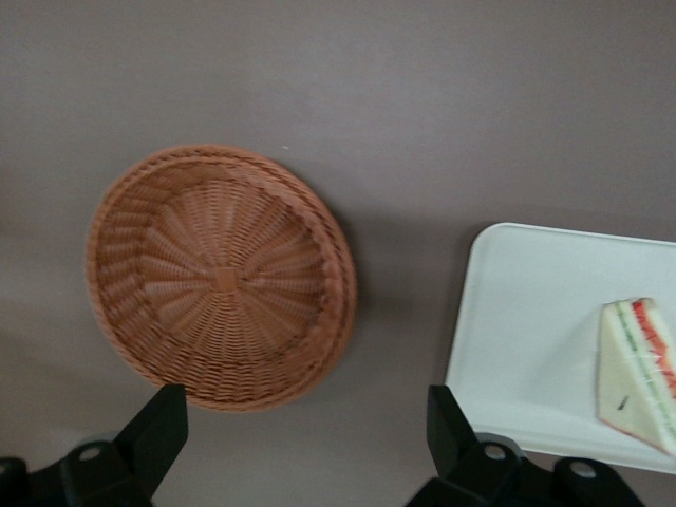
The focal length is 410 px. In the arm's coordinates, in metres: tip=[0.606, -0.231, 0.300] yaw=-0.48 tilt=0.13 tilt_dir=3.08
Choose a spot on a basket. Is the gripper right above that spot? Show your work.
Basket: pixel (223, 277)
Going straight down, the gripper lands at: (360, 247)
Gap right in the picture ≈ -0.155 m
Gap up in the picture ≈ -0.033 m
Picture right, in the arm's axes = (cos(yaw), sin(yaw)) = (cos(-0.48), sin(-0.48)) = (0.887, -0.462)
Picture up, in the arm's axes = (-sin(yaw), cos(yaw)) = (0.462, 0.887)
Move = gap right × picture right + gap up × picture up = -0.155 × (0.887, -0.462) + (-0.033) × (0.462, 0.887) = (-0.153, 0.042) m
New position = tip + move = (0.606, -0.231) + (-0.153, 0.042) = (0.453, -0.189) m
Distance to move = √((-0.153)² + 0.042²) = 0.159 m
Lined up (within 0.02 m)? 0.159 ≥ 0.02, so no
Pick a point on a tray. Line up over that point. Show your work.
Tray: pixel (528, 318)
Going straight down, the gripper lands at: (360, 247)
Gap right in the picture ≈ 0.185 m
Gap up in the picture ≈ -0.078 m
Picture right, in the arm's axes = (cos(yaw), sin(yaw)) = (cos(-0.48), sin(-0.48)) = (0.887, -0.462)
Picture up, in the arm's axes = (-sin(yaw), cos(yaw)) = (0.462, 0.887)
Move = gap right × picture right + gap up × picture up = 0.185 × (0.887, -0.462) + (-0.078) × (0.462, 0.887) = (0.128, -0.155) m
New position = tip + move = (0.606, -0.231) + (0.128, -0.155) = (0.734, -0.386) m
Distance to move = √(0.128² + (-0.155)²) = 0.201 m
Lined up before the move (within 0.02 m)? 0.201 ≥ 0.02, so no
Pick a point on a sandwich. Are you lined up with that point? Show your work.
Sandwich: pixel (636, 370)
Going straight down, the gripper lands at: (360, 247)
Gap right in the picture ≈ 0.270 m
Gap up in the picture ≈ -0.107 m
Picture right, in the arm's axes = (cos(yaw), sin(yaw)) = (cos(-0.48), sin(-0.48)) = (0.887, -0.462)
Picture up, in the arm's axes = (-sin(yaw), cos(yaw)) = (0.462, 0.887)
Move = gap right × picture right + gap up × picture up = 0.270 × (0.887, -0.462) + (-0.107) × (0.462, 0.887) = (0.190, -0.220) m
New position = tip + move = (0.606, -0.231) + (0.190, -0.220) = (0.796, -0.451) m
Distance to move = √(0.190² + (-0.220)²) = 0.291 m
Lined up (within 0.02 m)? 0.291 ≥ 0.02, so no
